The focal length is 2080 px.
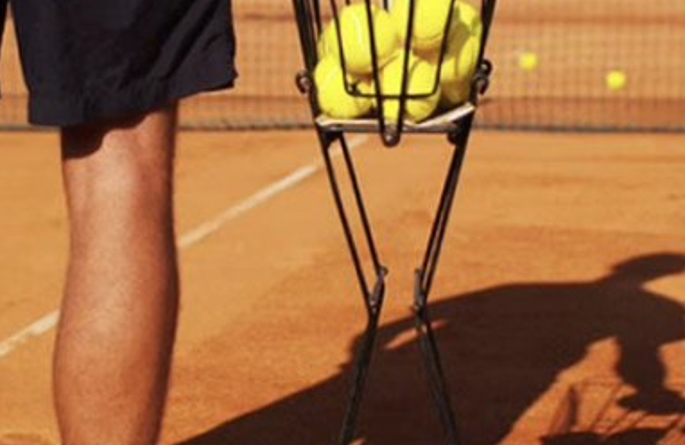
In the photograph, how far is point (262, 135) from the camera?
9.66 meters

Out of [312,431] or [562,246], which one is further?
[562,246]

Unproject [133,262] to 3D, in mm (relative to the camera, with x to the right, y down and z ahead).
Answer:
(-290, 56, 2888)

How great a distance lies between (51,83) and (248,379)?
2215mm

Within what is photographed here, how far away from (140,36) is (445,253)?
12.2 feet

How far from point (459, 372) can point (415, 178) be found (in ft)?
10.1

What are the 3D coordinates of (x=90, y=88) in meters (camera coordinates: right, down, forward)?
(-0.34, -0.18, 2.82)

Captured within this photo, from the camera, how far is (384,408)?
183 inches

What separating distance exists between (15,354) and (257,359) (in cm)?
62

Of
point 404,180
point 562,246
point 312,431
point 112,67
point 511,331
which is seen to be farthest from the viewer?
point 404,180

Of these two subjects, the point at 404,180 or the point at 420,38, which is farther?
the point at 404,180

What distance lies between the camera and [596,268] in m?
6.22

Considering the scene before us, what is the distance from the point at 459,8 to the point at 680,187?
16.3 ft

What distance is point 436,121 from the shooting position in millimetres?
2940

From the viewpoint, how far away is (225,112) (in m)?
11.0

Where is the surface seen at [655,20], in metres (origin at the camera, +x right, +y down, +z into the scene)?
(2.69, -1.73, 17.82)

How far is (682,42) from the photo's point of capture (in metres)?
15.7

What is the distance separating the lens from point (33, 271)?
631cm

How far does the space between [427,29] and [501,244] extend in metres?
3.66

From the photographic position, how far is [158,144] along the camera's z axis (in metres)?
2.92

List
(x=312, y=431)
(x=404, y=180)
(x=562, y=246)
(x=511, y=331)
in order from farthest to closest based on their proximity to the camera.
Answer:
1. (x=404, y=180)
2. (x=562, y=246)
3. (x=511, y=331)
4. (x=312, y=431)

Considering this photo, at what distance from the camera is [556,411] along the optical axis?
4630mm
